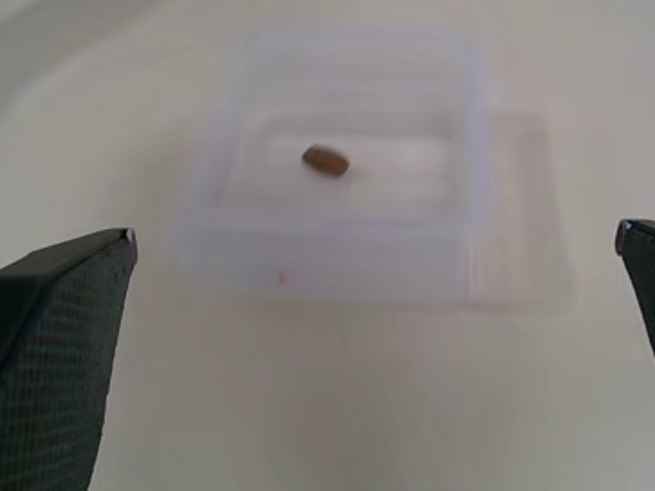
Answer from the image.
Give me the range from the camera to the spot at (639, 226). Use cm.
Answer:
10.1 centimeters
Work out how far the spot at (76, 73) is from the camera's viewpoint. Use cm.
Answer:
31.8 centimeters
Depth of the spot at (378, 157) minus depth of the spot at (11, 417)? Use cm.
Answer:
19.9 centimeters
